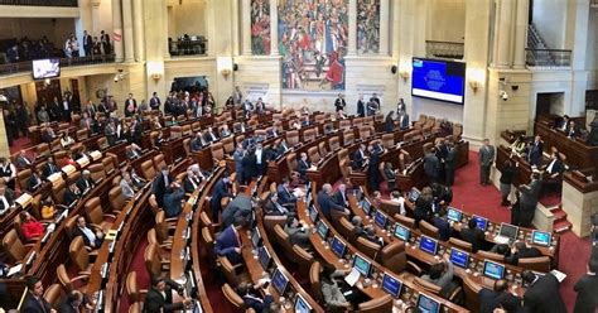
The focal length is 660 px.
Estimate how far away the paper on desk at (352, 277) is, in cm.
943.8
